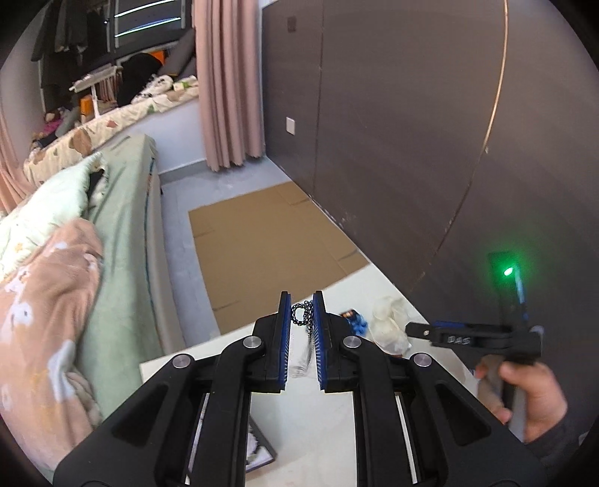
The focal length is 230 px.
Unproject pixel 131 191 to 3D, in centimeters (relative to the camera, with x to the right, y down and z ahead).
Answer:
(-57.6, -16.6, 62.4)

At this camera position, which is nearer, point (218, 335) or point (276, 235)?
point (218, 335)

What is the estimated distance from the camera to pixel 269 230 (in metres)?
1.127

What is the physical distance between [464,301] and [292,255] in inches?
28.50

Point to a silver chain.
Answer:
(301, 314)

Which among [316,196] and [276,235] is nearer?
[276,235]

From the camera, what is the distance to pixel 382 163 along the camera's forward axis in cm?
75.1

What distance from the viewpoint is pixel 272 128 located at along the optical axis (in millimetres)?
1445

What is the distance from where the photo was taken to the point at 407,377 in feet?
0.200

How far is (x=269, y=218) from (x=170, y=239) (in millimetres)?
543

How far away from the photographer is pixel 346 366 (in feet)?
0.220

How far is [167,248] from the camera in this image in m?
1.031

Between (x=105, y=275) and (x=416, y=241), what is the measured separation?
91.2 cm

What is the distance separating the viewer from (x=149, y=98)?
105.8cm

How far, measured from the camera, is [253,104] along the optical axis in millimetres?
1316

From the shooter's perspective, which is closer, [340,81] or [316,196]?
[340,81]

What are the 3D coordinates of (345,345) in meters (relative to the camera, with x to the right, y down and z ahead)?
(0.016, 0.037, 0.073)

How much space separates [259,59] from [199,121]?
23.44 inches
